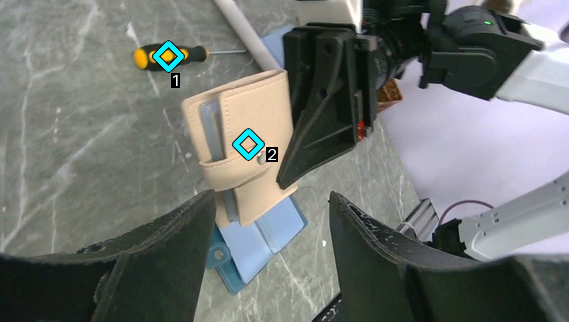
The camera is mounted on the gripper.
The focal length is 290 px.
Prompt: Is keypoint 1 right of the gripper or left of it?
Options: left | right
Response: left

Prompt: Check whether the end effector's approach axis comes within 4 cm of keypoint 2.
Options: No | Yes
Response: Yes

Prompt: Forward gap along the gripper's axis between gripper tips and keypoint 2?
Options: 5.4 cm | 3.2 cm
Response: 5.4 cm

